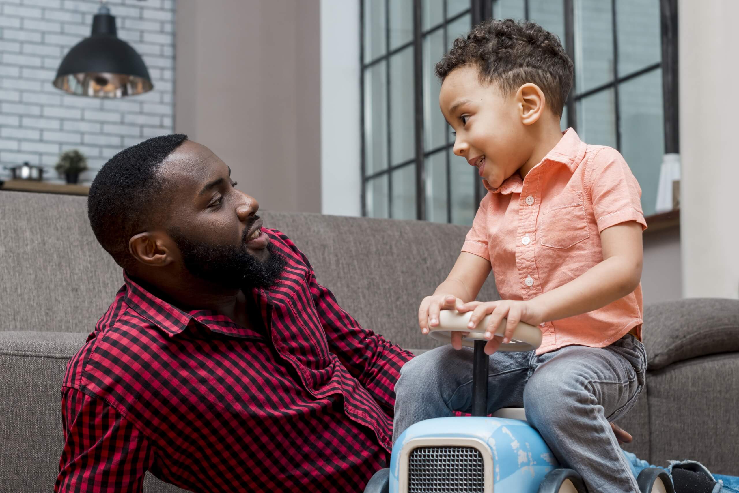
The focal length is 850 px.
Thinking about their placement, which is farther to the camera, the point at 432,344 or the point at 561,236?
the point at 432,344

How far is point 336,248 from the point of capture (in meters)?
2.32

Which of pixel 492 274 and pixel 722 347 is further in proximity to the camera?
pixel 492 274

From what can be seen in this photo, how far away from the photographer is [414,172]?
16.7 ft

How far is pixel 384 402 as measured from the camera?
156 centimetres

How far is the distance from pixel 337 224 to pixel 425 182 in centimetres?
265

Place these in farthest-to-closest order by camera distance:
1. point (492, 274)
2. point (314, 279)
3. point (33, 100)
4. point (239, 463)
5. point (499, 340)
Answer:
point (33, 100) > point (492, 274) > point (314, 279) > point (239, 463) > point (499, 340)

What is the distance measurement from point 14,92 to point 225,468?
483 cm

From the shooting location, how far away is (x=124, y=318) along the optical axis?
4.11 ft

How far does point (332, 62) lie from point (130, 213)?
167 inches

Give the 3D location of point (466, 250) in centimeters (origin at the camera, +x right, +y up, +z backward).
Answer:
(15, -1, -133)

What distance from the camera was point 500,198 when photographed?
4.31 feet

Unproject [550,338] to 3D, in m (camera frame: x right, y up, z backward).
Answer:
(0.26, -0.13, -1.23)

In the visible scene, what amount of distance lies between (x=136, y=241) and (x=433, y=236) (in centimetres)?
129

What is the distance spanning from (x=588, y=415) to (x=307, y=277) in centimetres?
68

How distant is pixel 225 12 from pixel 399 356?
4339mm

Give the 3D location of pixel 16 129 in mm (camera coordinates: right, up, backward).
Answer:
(-2242, 746, -5414)

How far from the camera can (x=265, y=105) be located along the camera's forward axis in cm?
554

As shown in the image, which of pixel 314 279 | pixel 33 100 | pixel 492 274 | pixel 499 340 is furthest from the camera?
pixel 33 100

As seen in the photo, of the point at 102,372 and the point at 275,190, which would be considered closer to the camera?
the point at 102,372

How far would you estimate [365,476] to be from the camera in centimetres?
135

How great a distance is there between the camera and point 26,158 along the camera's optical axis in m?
5.44

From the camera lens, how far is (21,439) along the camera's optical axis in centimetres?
149
